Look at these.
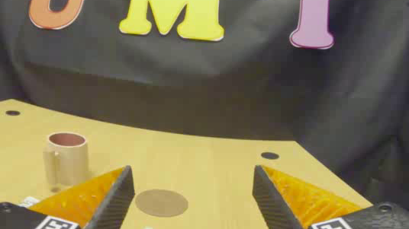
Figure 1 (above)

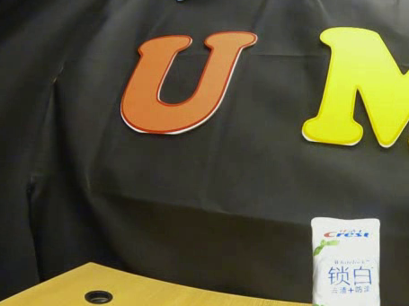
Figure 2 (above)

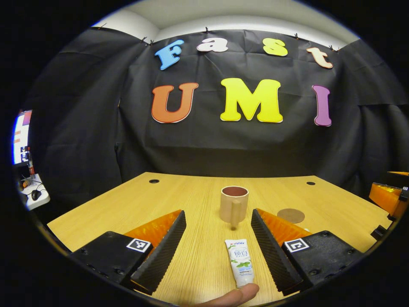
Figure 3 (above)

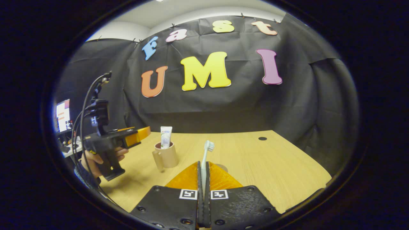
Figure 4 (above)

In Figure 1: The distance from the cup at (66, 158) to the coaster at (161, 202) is 19 centimetres.
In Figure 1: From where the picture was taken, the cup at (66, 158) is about 38 centimetres away.
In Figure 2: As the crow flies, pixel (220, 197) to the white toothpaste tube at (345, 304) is 42 centimetres.
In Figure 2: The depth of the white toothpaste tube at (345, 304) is 9 centimetres.
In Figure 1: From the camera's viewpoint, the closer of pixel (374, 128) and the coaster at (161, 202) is the coaster at (161, 202).
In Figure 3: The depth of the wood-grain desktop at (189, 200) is 45 centimetres.
